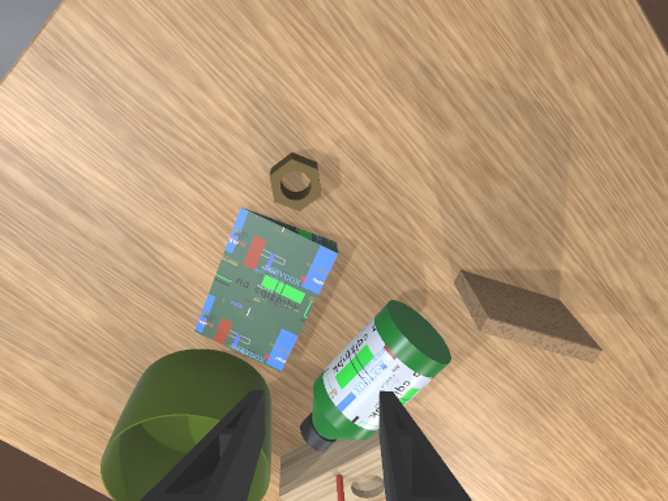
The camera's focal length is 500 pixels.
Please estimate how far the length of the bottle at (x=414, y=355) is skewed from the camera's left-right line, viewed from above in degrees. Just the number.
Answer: 52
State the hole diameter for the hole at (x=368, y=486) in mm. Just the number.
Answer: 30
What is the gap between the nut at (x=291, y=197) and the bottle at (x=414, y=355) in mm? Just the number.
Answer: 97
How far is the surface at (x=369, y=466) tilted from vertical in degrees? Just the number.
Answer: 90
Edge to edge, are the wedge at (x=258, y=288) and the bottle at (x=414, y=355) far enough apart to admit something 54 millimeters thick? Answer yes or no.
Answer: No
